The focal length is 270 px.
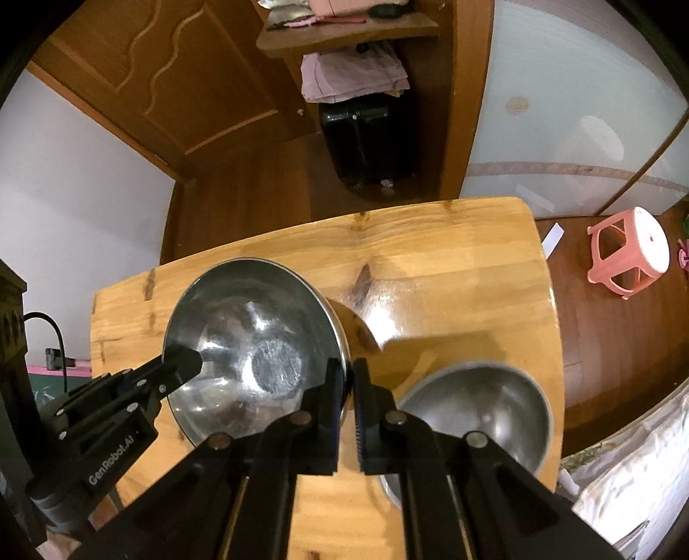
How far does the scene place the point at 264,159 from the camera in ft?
3.65

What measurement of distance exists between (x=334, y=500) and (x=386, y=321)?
16.5cm

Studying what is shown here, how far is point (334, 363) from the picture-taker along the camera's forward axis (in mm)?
112

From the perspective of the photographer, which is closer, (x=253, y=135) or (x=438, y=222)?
(x=438, y=222)

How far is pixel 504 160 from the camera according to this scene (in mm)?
479

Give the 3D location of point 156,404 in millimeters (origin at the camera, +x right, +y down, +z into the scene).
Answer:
(-91, 52, 94)

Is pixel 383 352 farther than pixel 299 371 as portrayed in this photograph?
Yes

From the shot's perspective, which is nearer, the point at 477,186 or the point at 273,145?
the point at 477,186

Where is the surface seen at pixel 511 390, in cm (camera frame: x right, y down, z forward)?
(9.7, 5.5, 12.4)

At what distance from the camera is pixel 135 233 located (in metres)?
0.90

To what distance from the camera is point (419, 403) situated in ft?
0.45

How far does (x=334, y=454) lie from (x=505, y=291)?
18.0 centimetres

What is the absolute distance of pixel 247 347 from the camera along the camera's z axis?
0.16 meters

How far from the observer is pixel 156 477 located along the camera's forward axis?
22.3 cm

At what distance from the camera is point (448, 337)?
0.19m

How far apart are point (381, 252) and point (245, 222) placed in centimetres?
101.2

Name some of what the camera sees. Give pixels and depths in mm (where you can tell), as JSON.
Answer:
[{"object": "pink stool", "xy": [629, 250]}, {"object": "table", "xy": [452, 267], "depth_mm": 194}, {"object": "black suitcase", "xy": [366, 138], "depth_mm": 647}]

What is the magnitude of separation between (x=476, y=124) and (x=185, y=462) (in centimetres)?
57.0
